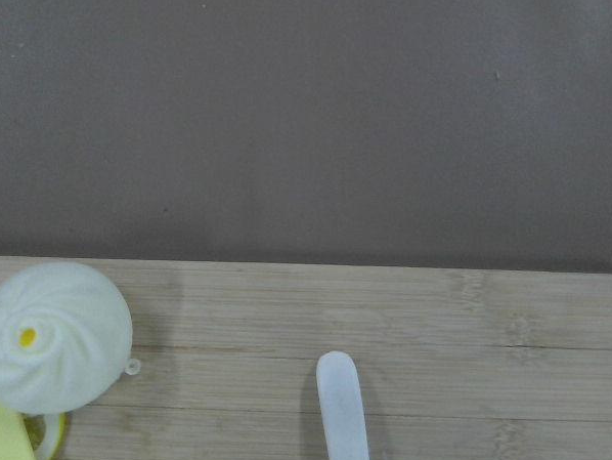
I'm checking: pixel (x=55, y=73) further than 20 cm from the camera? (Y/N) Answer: Y
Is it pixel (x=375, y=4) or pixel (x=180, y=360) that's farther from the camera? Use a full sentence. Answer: Given pixel (x=375, y=4) and pixel (x=180, y=360), the farther one from the lens is pixel (x=375, y=4).
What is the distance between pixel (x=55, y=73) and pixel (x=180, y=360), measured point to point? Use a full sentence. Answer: Pixel (x=180, y=360) lies at a distance from pixel (x=55, y=73) of about 16 cm.
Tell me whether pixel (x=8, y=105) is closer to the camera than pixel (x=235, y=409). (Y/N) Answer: N
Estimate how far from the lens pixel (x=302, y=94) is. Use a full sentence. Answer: Looking through the camera, pixel (x=302, y=94) is about 25 cm away.
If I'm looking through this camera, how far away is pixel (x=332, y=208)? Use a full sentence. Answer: The range from the camera to pixel (x=332, y=208) is 24 cm.
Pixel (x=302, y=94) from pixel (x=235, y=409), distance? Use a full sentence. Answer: The segment joining pixel (x=302, y=94) and pixel (x=235, y=409) has a length of 15 cm.
